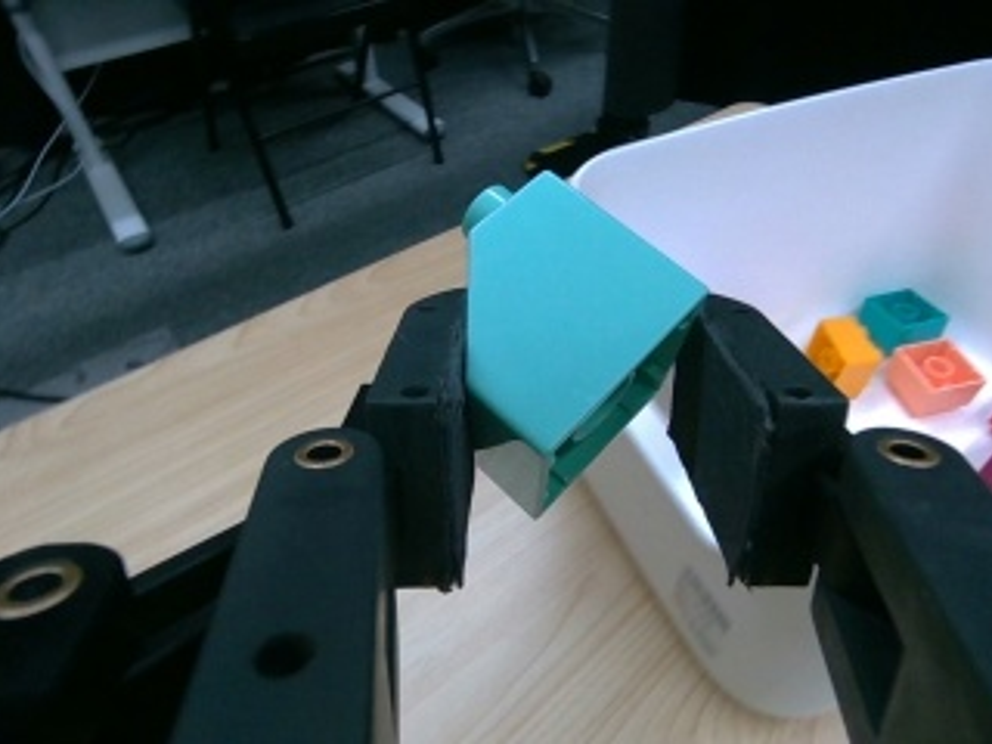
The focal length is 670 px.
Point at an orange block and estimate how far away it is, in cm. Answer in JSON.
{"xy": [844, 354], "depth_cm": 33.3}
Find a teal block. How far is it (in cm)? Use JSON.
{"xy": [903, 320], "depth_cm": 36.7}
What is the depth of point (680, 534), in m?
0.224
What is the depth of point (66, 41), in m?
1.484
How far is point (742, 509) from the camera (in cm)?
8.5
